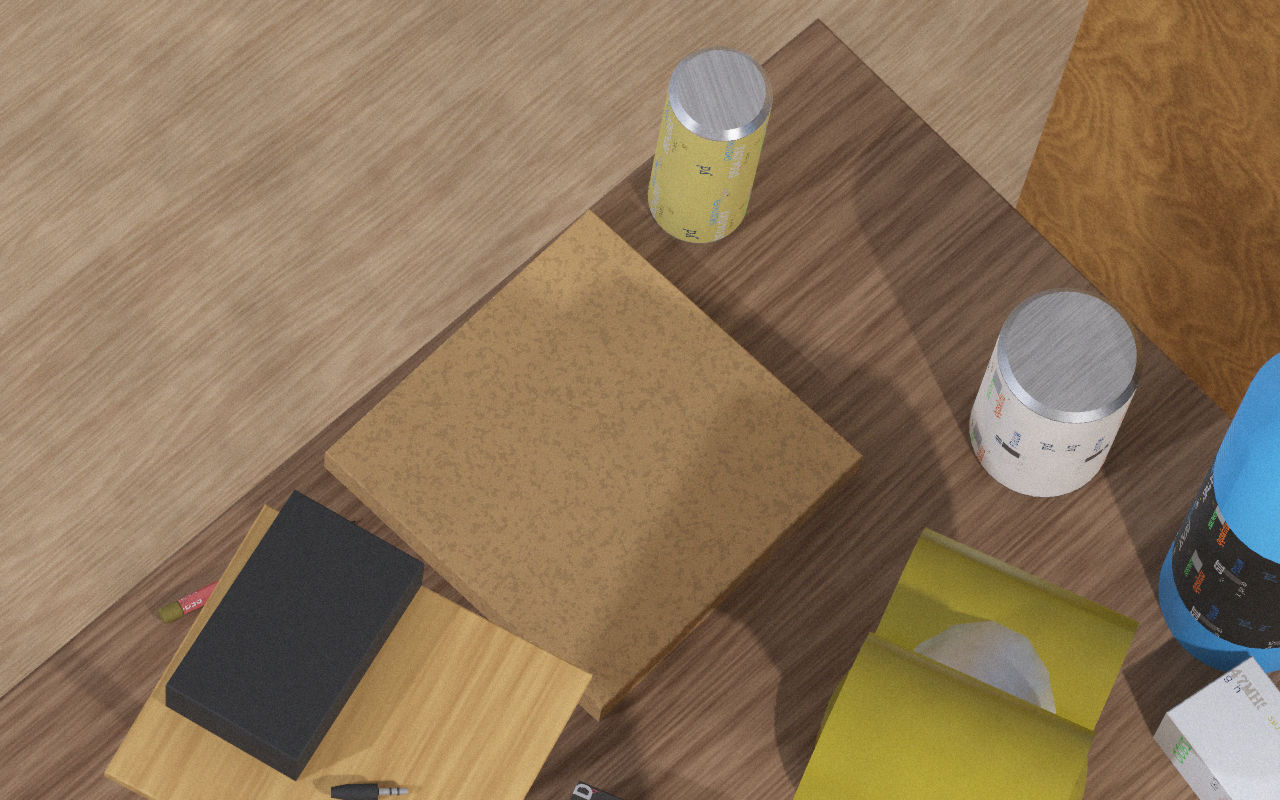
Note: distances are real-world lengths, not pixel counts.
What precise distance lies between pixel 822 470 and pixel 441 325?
899 mm

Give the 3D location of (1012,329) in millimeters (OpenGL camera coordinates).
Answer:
(187, 35, -2647)

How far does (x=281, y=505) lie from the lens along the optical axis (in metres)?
2.70

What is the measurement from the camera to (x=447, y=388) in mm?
2706

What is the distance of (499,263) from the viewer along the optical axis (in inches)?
141.42

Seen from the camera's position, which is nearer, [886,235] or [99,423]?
[886,235]

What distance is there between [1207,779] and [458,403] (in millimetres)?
426

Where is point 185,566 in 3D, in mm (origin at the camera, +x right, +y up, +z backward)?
(-231, -85, -2679)

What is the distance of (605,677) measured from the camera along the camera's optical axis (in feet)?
8.70

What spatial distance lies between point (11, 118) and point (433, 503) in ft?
3.31

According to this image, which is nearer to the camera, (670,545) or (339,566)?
(339,566)

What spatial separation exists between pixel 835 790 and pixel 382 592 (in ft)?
0.75

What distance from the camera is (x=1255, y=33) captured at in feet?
10.38

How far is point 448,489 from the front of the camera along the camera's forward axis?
2684 mm

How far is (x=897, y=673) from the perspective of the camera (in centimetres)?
236.5

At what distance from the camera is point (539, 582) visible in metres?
2.67

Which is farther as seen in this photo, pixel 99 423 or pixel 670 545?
pixel 99 423
